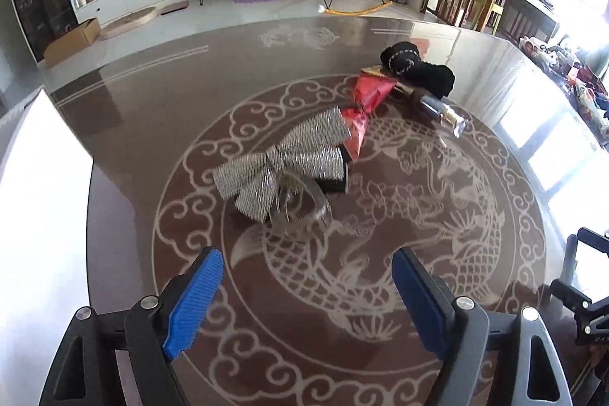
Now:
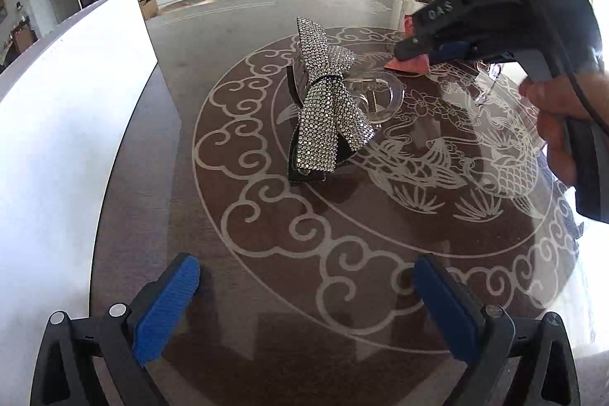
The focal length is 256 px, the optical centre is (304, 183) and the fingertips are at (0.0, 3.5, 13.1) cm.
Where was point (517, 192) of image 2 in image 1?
[475, 284]
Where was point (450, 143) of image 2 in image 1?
[410, 250]
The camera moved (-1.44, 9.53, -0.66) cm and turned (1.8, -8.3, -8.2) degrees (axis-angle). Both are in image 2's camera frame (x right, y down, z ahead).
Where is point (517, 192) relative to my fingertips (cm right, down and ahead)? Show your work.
Same point in image 1: (475, 284)
Lens distortion: too large to triangulate
Estimated depth ≈ 13.8 cm
Right of the camera ≈ 15.5 cm
Down from the camera ≈ 0.7 cm
From the fingertips = (right, down, depth) - fingertips = (15.5, 0.7, 13.8) - (0.0, 3.5, 13.1) = (15.5, -2.8, 0.7) cm
Would closing now pinch that exact spot? no
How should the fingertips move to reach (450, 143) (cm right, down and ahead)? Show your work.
Same point in image 1: (410, 250)
Lens distortion: too large to triangulate
Estimated depth ≈ 16.2 cm
Right of the camera ≈ 10.6 cm
Down from the camera ≈ -2.9 cm
From the fingertips = (right, down, depth) - fingertips = (10.6, -2.9, 16.2) - (0.0, 3.5, 13.1) = (10.6, -6.4, 3.1) cm
Would closing now pinch that exact spot? no
